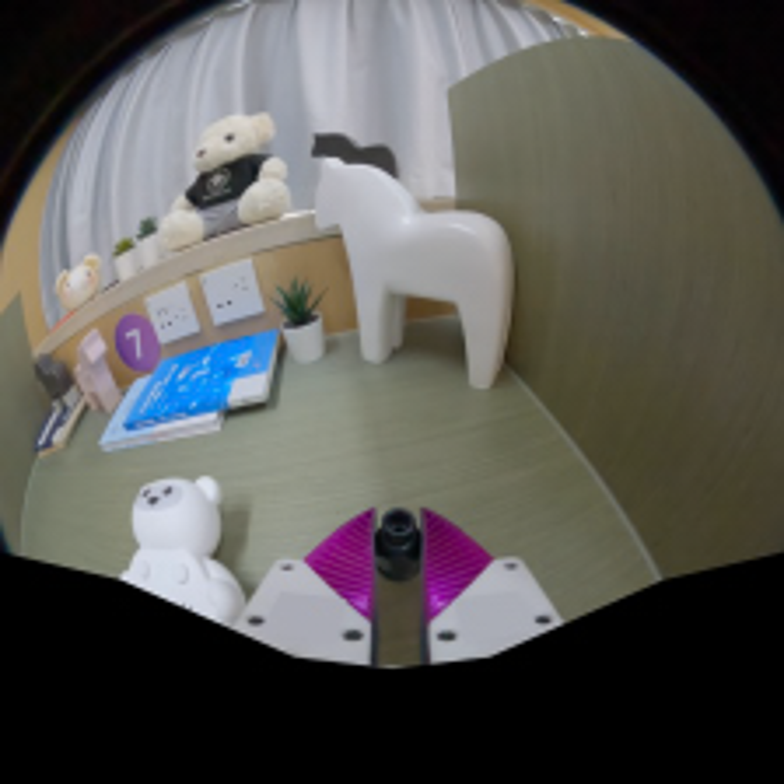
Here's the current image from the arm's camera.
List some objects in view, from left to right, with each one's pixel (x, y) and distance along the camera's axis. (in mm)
white wall socket: [173, 316]; 379 mm
white bear figurine: [176, 526]; 153 mm
white wall socket: [232, 292]; 385 mm
blue book: [232, 372]; 355 mm
small plush toy: [239, 183]; 350 mm
potted plant: [302, 327]; 396 mm
white horse figurine: [397, 250]; 282 mm

